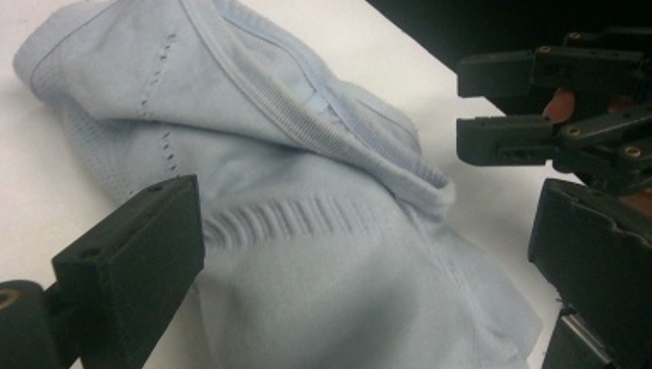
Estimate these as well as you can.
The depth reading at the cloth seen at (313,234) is 5.0 in.
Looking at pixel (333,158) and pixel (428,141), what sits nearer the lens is pixel (333,158).
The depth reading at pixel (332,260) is 4.8 in.
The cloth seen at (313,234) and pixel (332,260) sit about 0.4 in from each other.
